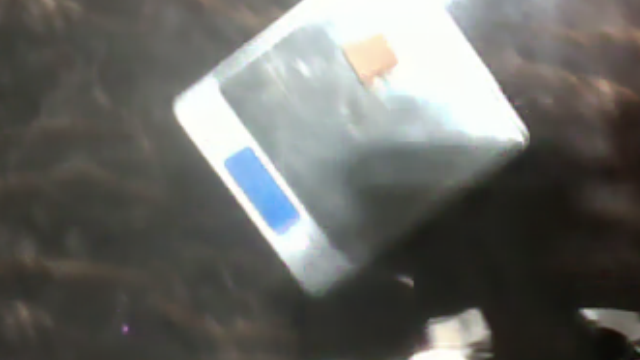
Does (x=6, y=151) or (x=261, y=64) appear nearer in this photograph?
(x=261, y=64)

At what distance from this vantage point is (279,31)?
0.396m

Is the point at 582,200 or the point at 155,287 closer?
the point at 582,200

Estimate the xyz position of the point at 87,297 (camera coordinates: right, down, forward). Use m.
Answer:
(-0.111, 0.056, 0.432)

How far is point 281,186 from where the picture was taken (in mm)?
405

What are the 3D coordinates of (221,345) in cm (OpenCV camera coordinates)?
(-4.7, 7.9, 43.0)

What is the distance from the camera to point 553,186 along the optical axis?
401 mm

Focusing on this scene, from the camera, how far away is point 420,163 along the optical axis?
0.399m

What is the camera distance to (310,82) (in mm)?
395

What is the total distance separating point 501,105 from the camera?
39.5 centimetres

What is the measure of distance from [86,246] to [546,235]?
218 mm

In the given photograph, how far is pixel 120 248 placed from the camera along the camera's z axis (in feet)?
1.399

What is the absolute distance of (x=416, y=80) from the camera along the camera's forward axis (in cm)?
39.3

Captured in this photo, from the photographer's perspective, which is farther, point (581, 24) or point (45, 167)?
point (45, 167)

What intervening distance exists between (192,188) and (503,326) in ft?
0.528

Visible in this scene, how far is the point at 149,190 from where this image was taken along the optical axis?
0.420 meters

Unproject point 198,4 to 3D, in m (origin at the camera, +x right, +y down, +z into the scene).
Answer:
(-0.056, -0.080, 0.403)

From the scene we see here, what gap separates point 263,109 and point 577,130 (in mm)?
144

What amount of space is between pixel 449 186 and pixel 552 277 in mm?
66

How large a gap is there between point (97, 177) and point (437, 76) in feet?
0.547

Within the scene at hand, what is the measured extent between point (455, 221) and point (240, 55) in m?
0.126
